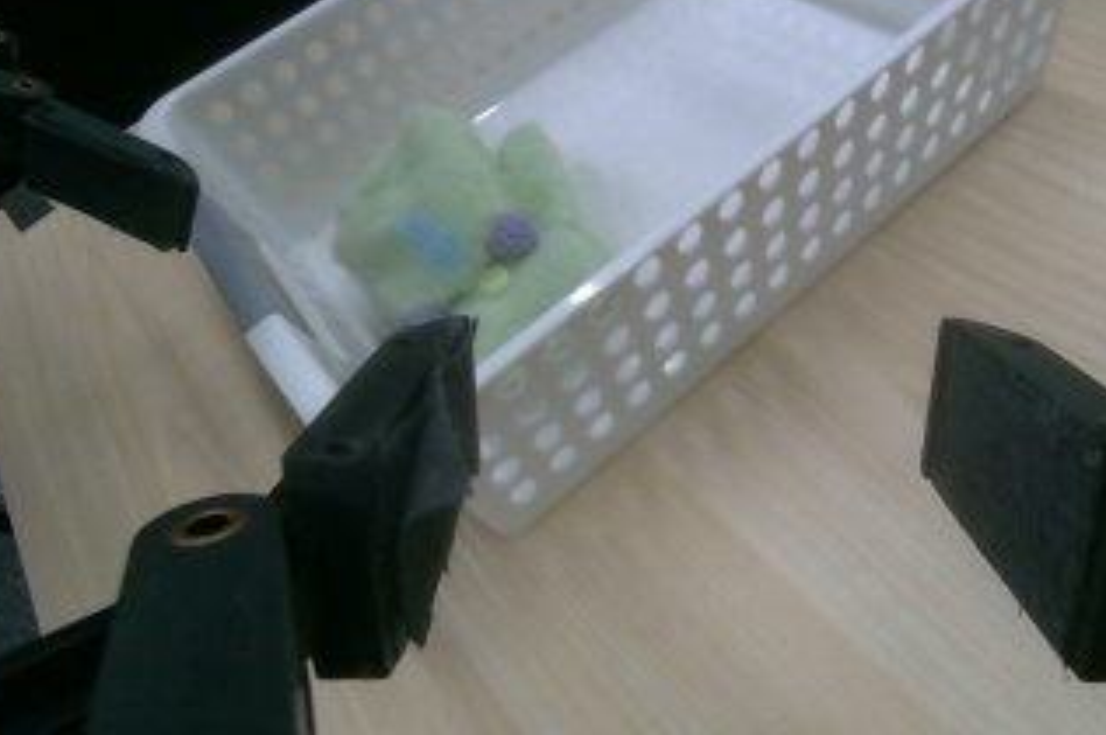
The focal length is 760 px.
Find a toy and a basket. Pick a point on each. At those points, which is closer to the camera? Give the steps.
Toy: pixel (467, 239), depth ~ 25.0 cm
Basket: pixel (764, 50), depth ~ 35.0 cm
Depths: 25.0 < 35.0
Closer to the camera: toy
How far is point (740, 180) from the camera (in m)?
0.195
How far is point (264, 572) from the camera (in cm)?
6.0
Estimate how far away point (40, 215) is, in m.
0.420
